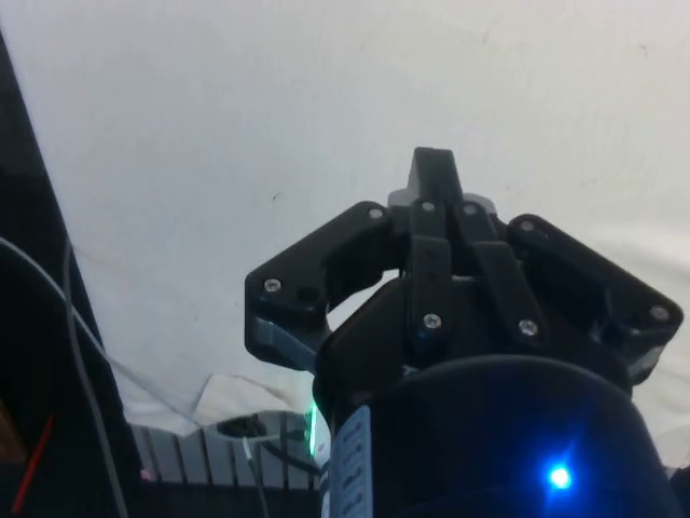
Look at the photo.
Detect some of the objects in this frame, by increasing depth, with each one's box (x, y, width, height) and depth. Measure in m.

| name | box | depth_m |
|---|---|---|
| grey slatted panel | [148, 428, 35, 55] | 0.975 |
| grey slatted panel | [178, 432, 32, 53] | 0.993 |
| grey slatted panel | [130, 425, 28, 56] | 1.000 |
| grey slatted panel | [260, 412, 25, 76] | 1.002 |
| grey slatted panel | [204, 432, 30, 54] | 1.003 |
| grey slatted panel | [287, 413, 26, 76] | 1.024 |
| brown wooden board | [0, 400, 27, 63] | 1.093 |

